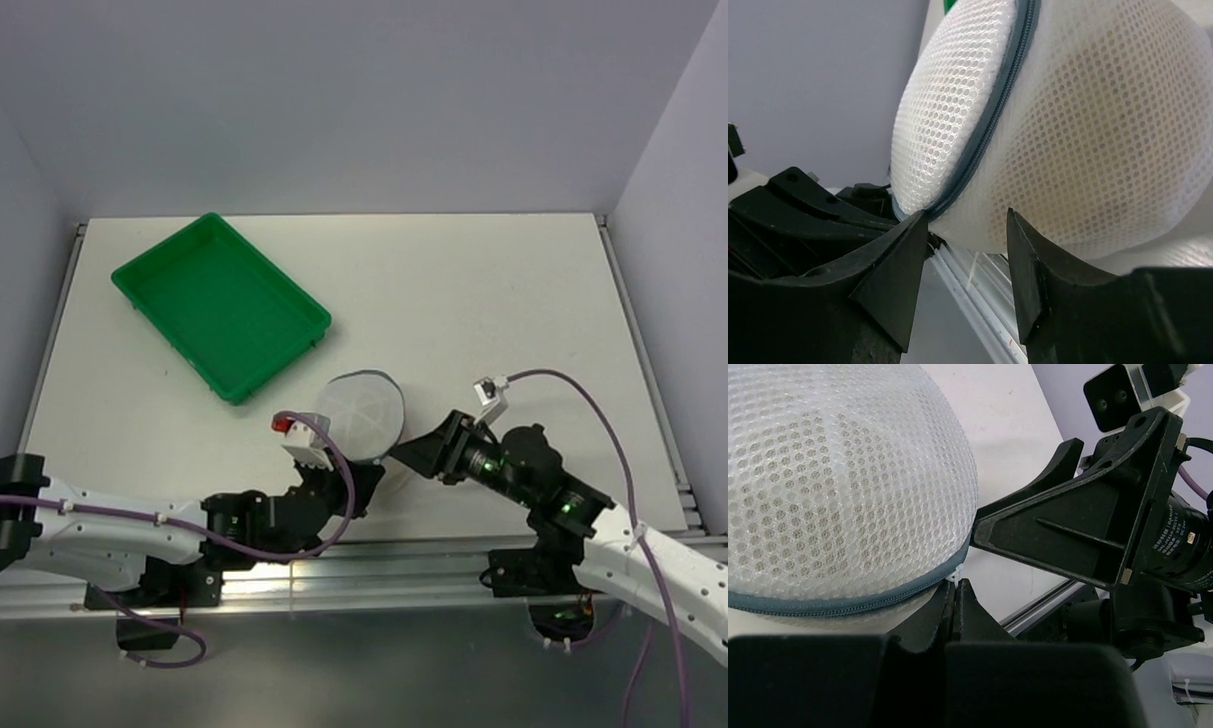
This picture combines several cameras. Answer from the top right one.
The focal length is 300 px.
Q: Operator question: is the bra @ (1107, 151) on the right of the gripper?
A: Yep.
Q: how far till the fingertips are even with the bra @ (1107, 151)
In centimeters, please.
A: Along the gripper's pointing direction, the bra @ (1107, 151) lies ahead of the fingertips by 1.9 cm.
